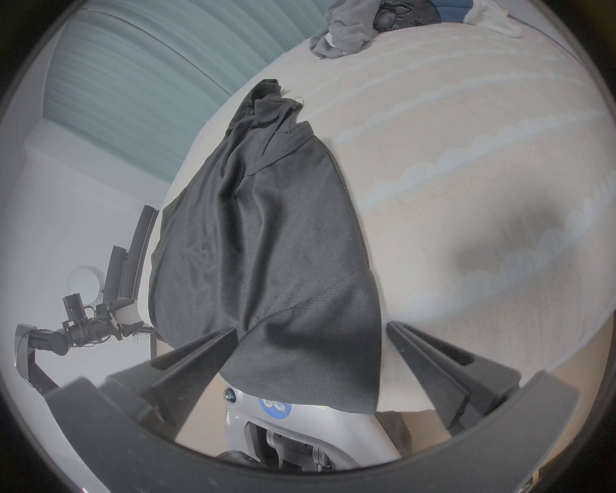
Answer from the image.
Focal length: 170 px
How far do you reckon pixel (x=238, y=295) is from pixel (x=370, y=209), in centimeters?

around 12.9 cm

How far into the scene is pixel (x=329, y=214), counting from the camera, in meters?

around 0.114 m

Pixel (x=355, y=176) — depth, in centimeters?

around 11.6 cm

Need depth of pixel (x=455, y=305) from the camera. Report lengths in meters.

around 0.062 m

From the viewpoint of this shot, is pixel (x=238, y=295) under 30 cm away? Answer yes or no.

yes

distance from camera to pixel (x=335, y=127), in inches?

around 5.7 in

